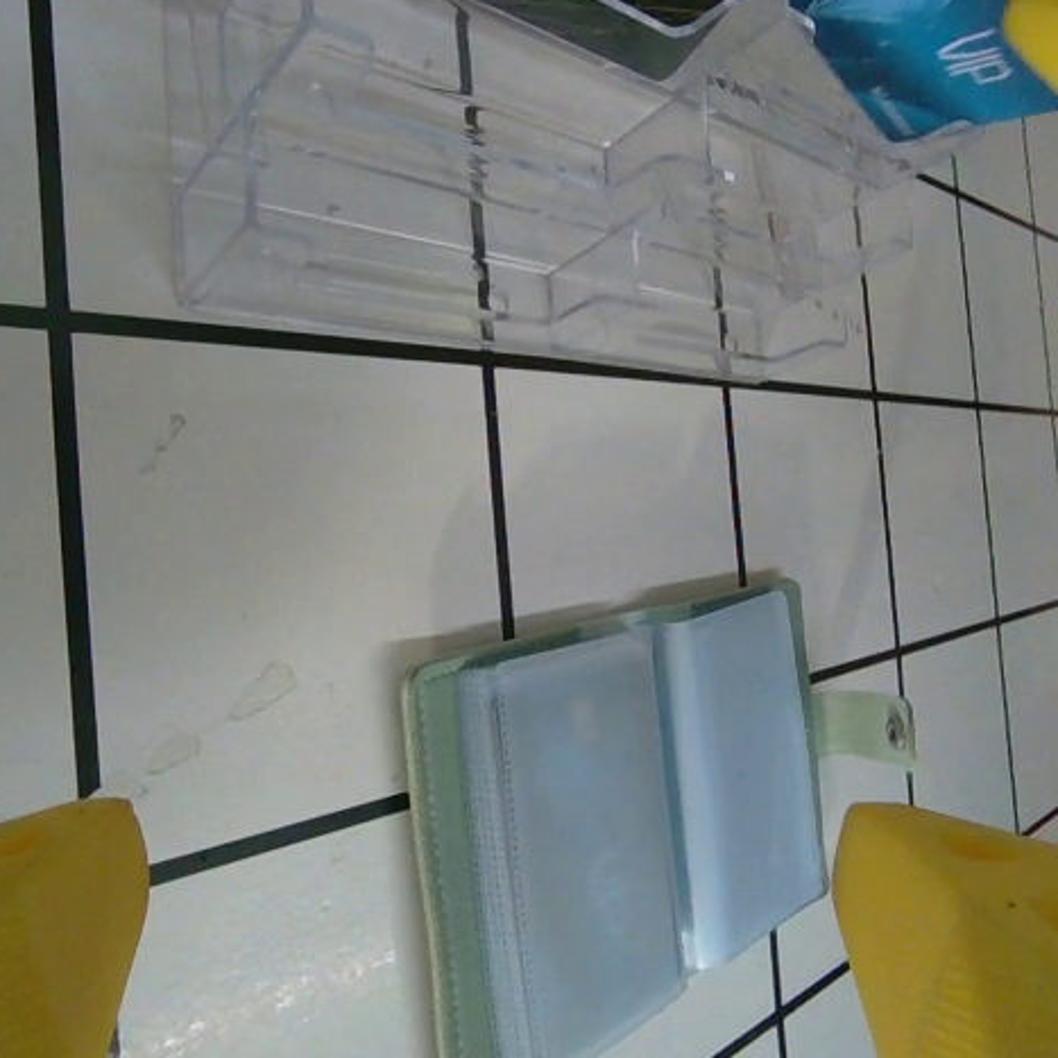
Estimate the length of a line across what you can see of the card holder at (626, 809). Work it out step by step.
True span ≈ 9.9 cm
Opposite edges: (627, 613), (693, 974)
Apparent span = √((693 - 627)² + (974 - 613)²) = 367 px
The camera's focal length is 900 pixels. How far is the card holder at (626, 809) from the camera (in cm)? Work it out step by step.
Distance = focal length · true span / apparent span = 900 · 9.9 / 367 = 24.3 cm
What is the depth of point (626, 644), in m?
0.229
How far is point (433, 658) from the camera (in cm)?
20.4
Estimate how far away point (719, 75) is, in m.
0.294
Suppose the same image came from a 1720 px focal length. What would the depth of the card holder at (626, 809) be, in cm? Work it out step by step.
Distance = focal length · true span / apparent span = 1720 · 9.9 / 367 = 46.4 cm
